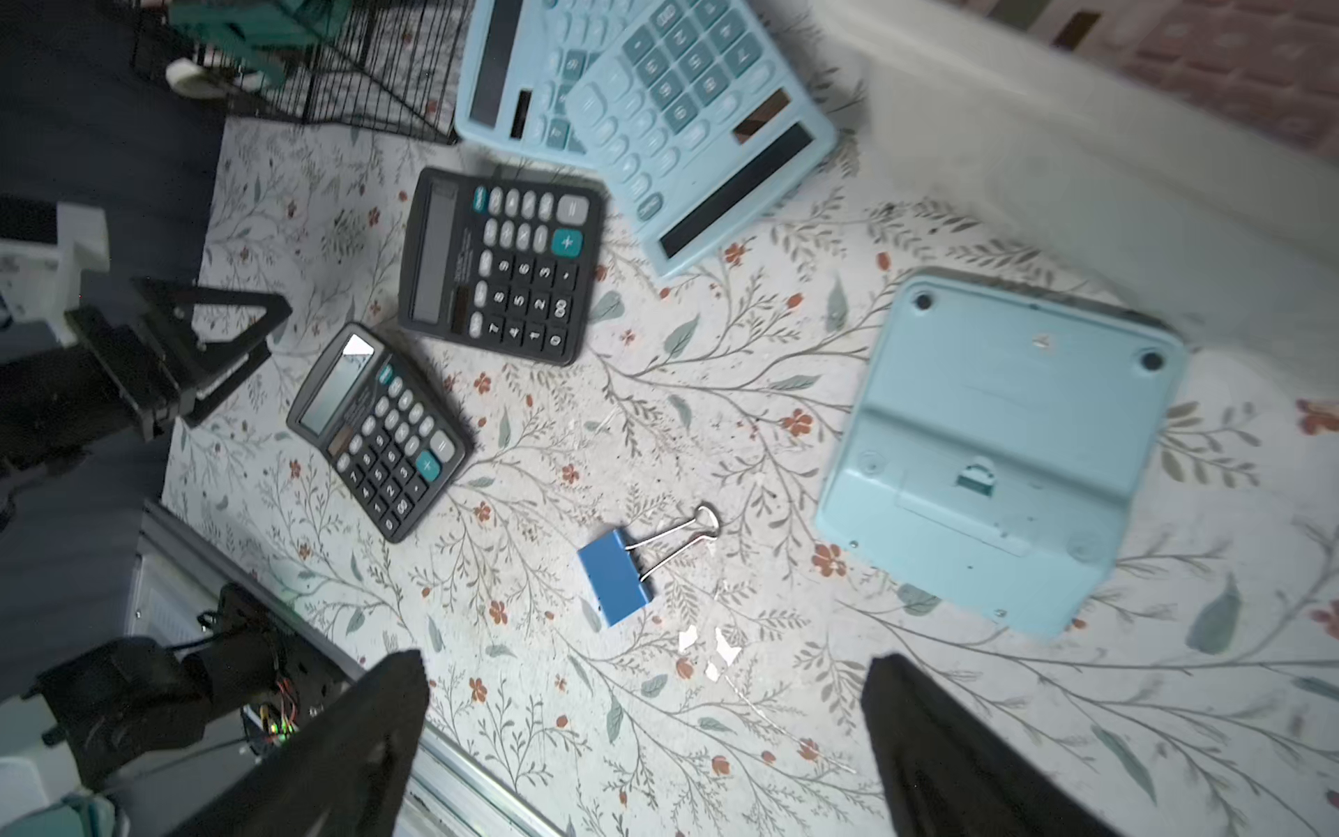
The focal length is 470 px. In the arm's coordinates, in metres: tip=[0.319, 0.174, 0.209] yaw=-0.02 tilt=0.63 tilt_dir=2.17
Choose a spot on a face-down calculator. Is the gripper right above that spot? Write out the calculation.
Face-down calculator: at (1001, 449)
Where the gripper would land: (785, 511)
Offset right in the image: about 0.103 m
Offset up in the image: about 0.038 m
Image right, in the arm's axes = (cos(yaw), sin(yaw)) = (cos(-0.02), sin(-0.02)) = (1.000, -0.020)
Image up, in the arm's axes = (-sin(yaw), cos(yaw)) = (0.020, 1.000)
Move = offset right * image right + offset up * image up = 0.103 * (1.000, -0.020) + 0.038 * (0.020, 1.000) = (0.104, 0.036) m
Goal = tip + move = (0.319, 0.174) + (0.104, 0.036) = (0.423, 0.210) m
Length of the move = sqrt(0.104^2 + 0.036^2) = 0.110 m
Lined up (within 0.02 m)? 0.110 >= 0.02, so no
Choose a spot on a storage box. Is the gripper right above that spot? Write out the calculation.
Storage box: at (1086, 145)
Where the gripper would land: (785, 511)
Offset right in the image: about 0.095 m
Offset up in the image: about 0.116 m
Image right, in the arm's axes = (cos(yaw), sin(yaw)) = (cos(-0.02), sin(-0.02)) = (1.000, -0.020)
Image up, in the arm's axes = (-sin(yaw), cos(yaw)) = (0.020, 1.000)
Move = offset right * image right + offset up * image up = 0.095 * (1.000, -0.020) + 0.116 * (0.020, 1.000) = (0.097, 0.114) m
Goal = tip + move = (0.319, 0.174) + (0.097, 0.114) = (0.416, 0.288) m
Length of the move = sqrt(0.097^2 + 0.114^2) = 0.150 m
Lined up (within 0.02 m)? 0.150 >= 0.02, so no
